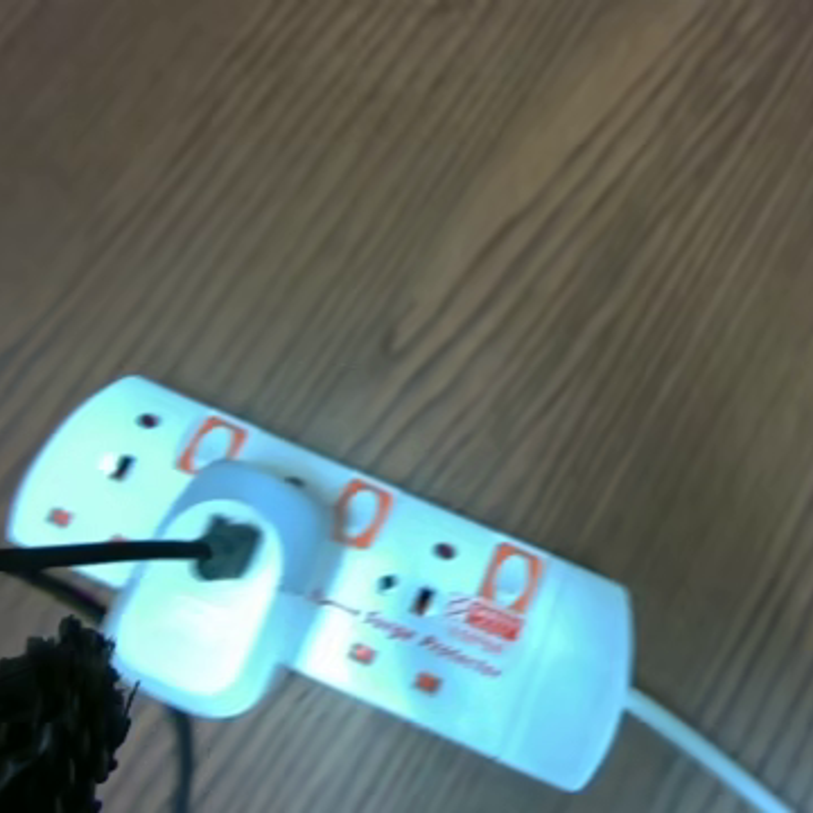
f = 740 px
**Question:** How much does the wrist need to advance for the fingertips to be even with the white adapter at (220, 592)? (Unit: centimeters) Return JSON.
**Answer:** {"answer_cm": 8.8}

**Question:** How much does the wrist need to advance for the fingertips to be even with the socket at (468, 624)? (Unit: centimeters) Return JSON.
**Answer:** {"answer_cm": 10.9}

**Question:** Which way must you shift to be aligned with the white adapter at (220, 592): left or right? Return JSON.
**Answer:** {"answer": "left"}

